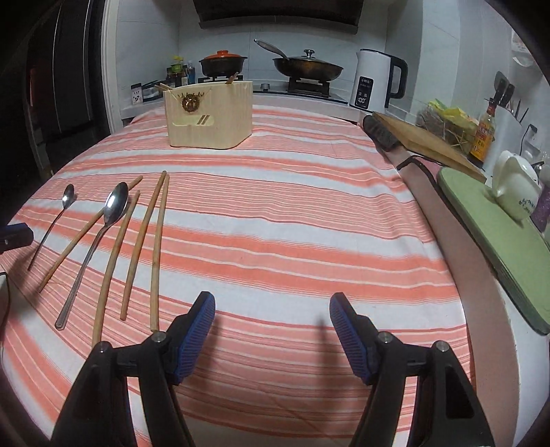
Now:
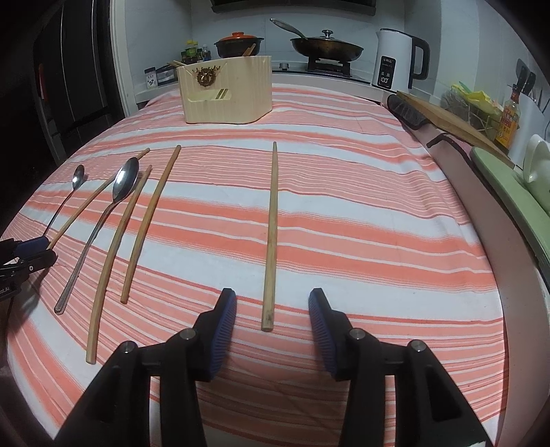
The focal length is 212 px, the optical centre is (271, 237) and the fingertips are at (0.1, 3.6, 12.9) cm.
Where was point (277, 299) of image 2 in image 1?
[255, 314]
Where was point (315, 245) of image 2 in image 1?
[287, 268]
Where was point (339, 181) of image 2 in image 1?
[311, 209]
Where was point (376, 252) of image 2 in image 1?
[341, 272]
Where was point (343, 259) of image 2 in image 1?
[311, 280]
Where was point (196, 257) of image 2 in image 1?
[185, 280]
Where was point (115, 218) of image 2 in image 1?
[108, 241]
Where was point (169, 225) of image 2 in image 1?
[159, 250]
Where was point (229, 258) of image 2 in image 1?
[213, 281]
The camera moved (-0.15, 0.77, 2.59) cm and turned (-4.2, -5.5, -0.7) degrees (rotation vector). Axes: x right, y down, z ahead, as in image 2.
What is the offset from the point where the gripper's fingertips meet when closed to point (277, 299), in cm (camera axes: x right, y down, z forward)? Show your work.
Same point in image 1: (255, 314)
Lens distortion: small
Without the rotation = (255, 314) rotated by (4.2, 5.5, 0.7) degrees = (275, 297)
Shift in x = 275 − 277 = -2 px, too small to triangulate
Estimated depth ≈ 12.4 cm
Right of the camera ≈ 0.4 cm
Down from the camera ≈ 3.8 cm
Offset = (right, down, depth) − fingertips = (0.4, 3.8, 12.4) − (0.1, 3.6, 12.9) = (0.3, 0.2, -0.5) cm
If I closed now, would that point be between the fingertips? yes
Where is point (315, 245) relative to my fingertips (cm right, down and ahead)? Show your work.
Same point in image 1: (287, 268)
Lens distortion: small
Without the rotation = (287, 268) rotated by (4.2, 5.5, 0.7) degrees = (307, 253)
Shift in x = 307 − 315 = -8 px, too small to triangulate
Estimated depth ≈ 15.1 cm
Right of the camera = (x − centre x) × depth / focal length = (315 − 271) × 15.1 / 212 = 3.1 cm
Down from the camera = (y − centre y) × depth / focal length = (245 − 237) × 15.1 / 212 = 0.6 cm
Offset = (right, down, depth) − fingertips = (3.1, 0.6, 15.1) − (0.1, 3.6, 12.9) = (3.0, -3.0, 2.2) cm
If I closed now, would that point be between the fingertips? no
